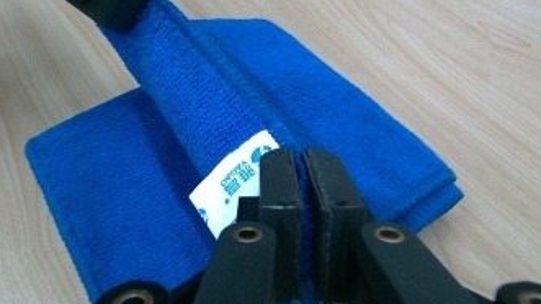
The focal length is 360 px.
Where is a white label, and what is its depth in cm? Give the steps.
Pixel: (231, 182)
Edge pixels: (202, 218), (275, 140)
Size in the image = sqrt((275 - 202)^2 + (218 - 140)^2) = 107 px
Physical size ≈ 2.9 cm
Distance from the camera = focal length * physical size / size in the image = 360 * 2.9 / 107 = 9.8 cm
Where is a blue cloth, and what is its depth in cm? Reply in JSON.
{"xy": [231, 77], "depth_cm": 11.1}
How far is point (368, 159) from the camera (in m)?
0.147
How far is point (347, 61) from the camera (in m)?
0.227
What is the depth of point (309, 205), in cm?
8.5
